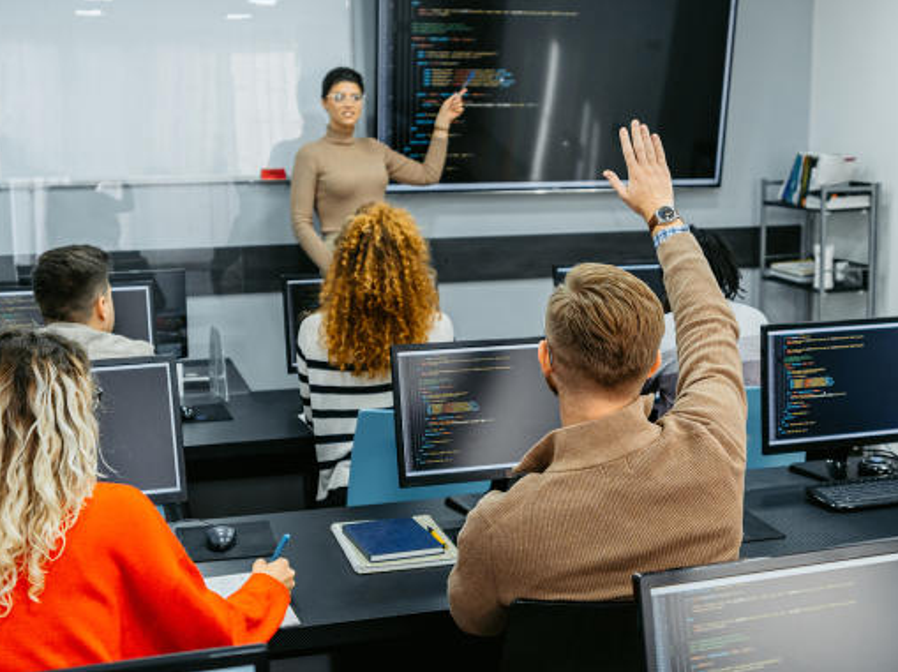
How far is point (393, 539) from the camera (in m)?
2.564
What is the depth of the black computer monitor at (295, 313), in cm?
445.3
